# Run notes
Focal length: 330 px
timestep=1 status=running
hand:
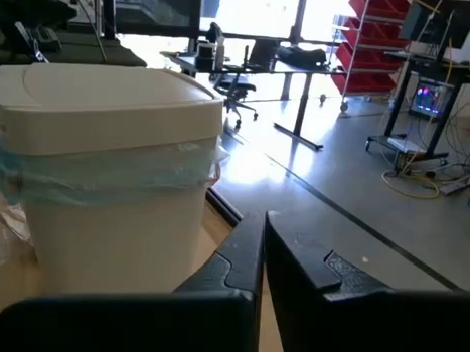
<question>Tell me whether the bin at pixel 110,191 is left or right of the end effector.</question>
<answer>left</answer>
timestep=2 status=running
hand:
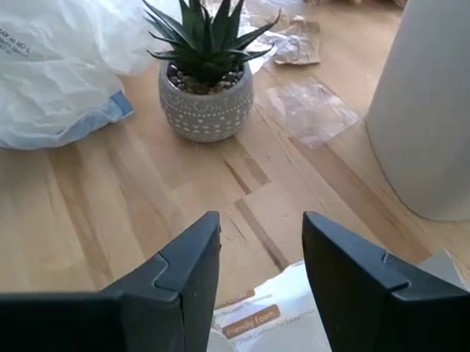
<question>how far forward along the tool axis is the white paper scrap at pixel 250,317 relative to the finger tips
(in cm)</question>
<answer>approx. 9.4cm</answer>
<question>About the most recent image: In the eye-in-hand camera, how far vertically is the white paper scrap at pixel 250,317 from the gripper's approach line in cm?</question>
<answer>down: 13.2cm</answer>
